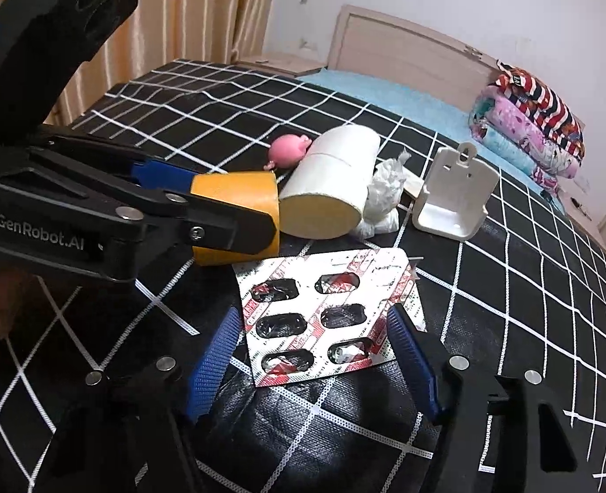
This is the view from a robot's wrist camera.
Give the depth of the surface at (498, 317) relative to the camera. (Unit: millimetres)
Around 144 millimetres.

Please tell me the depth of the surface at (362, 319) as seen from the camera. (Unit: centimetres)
Around 12.5 centimetres.

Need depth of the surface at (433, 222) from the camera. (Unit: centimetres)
Around 18.0 centimetres.

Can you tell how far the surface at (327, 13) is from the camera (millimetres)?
Around 1363 millimetres.

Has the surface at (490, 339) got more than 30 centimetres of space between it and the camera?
No.

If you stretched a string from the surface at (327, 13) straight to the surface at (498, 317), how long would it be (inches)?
Around 81.2 inches.

